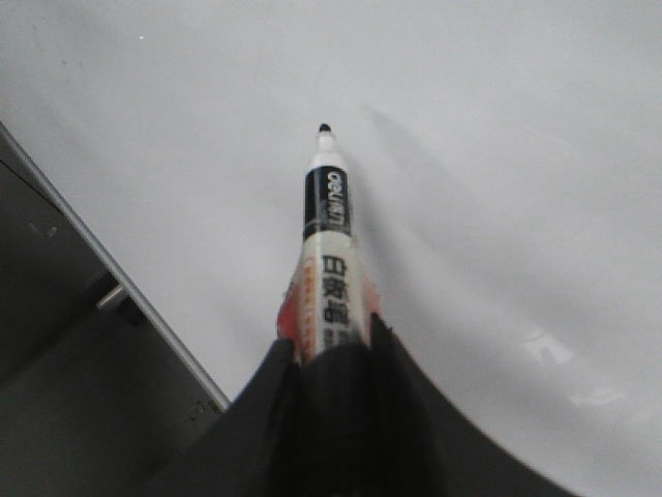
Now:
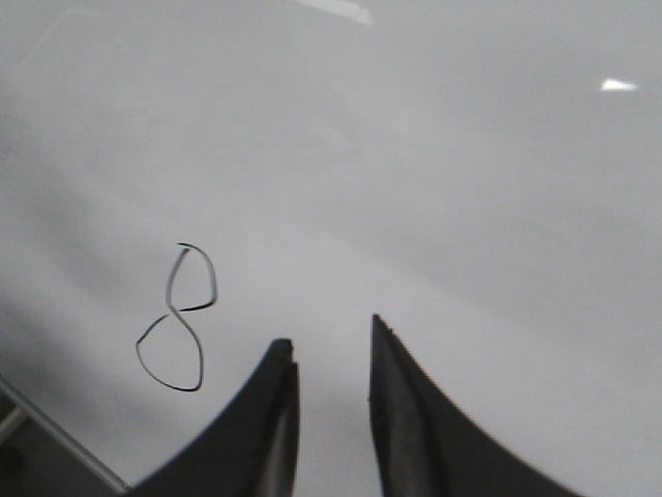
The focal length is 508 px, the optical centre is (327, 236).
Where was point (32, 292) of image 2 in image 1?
[133, 162]
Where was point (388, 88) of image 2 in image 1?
out of view
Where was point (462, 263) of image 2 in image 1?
out of view
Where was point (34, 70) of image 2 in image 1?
out of view
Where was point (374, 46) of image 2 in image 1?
out of view
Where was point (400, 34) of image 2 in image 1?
out of view
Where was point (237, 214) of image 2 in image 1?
[457, 65]
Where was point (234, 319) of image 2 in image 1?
[416, 252]
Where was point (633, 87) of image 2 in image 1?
out of view
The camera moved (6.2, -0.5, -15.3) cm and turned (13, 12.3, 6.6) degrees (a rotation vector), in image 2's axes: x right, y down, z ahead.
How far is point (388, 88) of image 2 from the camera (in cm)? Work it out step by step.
Match in image 1: out of view, so can't triangulate
Estimated depth ≈ 27.6 cm
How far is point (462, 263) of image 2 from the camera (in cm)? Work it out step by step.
Match in image 1: out of view, so can't triangulate
Estimated depth ≈ 27.4 cm
